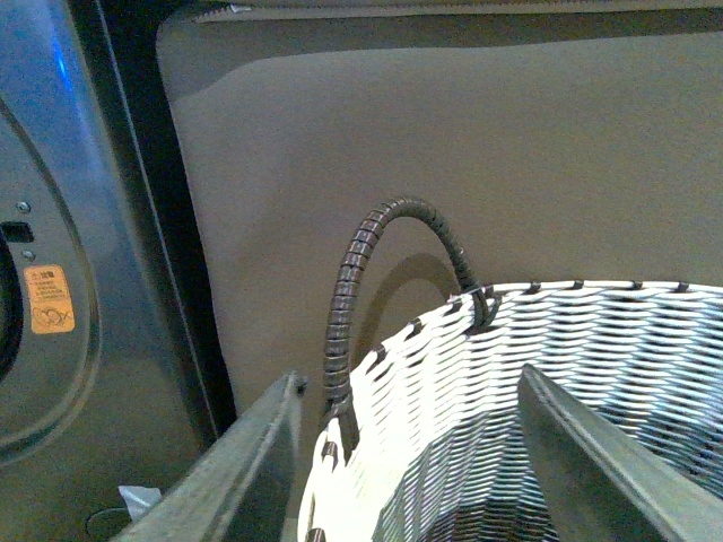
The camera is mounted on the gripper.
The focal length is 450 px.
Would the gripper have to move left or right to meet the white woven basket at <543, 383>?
right
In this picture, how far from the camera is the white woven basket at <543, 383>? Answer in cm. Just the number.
9.0
